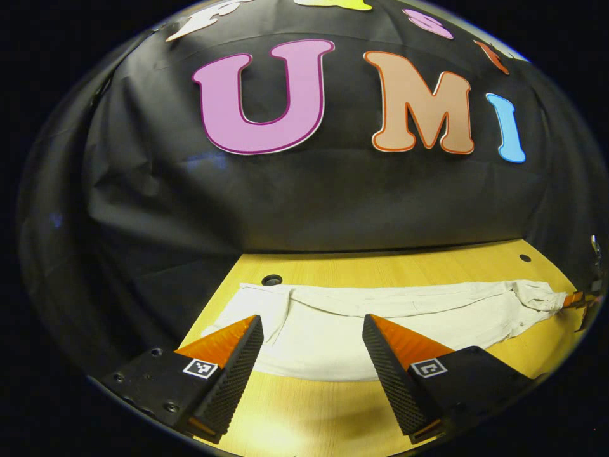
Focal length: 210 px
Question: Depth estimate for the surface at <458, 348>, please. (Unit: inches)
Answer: 8.6 in

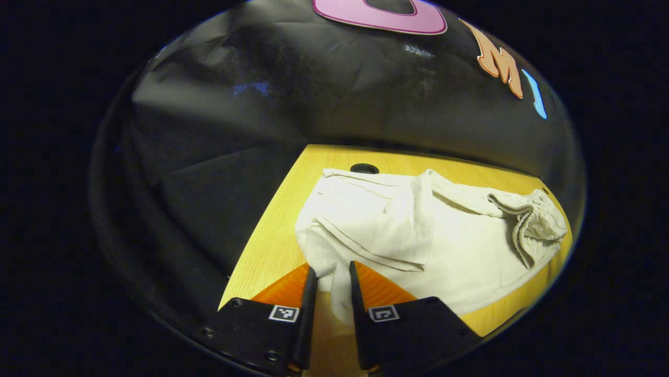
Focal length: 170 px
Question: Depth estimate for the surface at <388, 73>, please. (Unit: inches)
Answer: 9.3 in

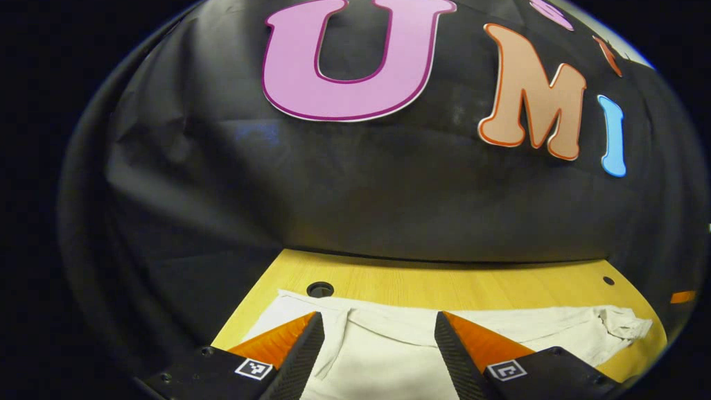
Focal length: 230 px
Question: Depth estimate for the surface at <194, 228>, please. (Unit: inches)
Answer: 19.1 in

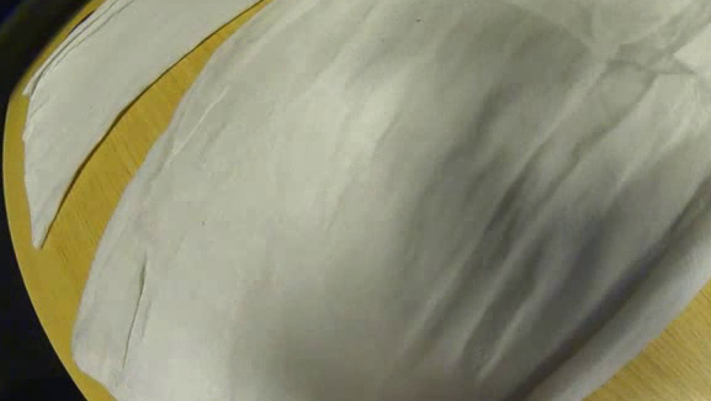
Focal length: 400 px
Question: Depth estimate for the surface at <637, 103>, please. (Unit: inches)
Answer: 4.3 in

